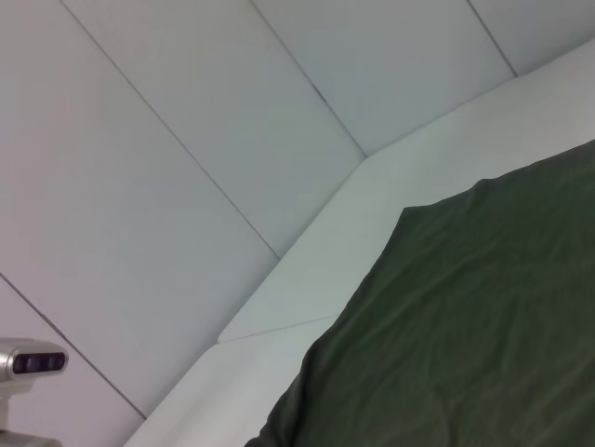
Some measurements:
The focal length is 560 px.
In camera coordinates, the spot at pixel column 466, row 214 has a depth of 0.652 meters.
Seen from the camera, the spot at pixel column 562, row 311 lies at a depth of 0.411 meters.
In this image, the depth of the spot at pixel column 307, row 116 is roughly 1.188 meters.
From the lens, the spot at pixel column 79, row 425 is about 0.837 meters away.
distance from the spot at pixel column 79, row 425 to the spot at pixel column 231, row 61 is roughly 0.690 meters
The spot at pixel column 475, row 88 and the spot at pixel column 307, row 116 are 0.344 meters apart.
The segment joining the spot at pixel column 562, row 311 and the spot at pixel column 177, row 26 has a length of 0.865 meters.
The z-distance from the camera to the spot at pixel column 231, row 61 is 1.096 meters.
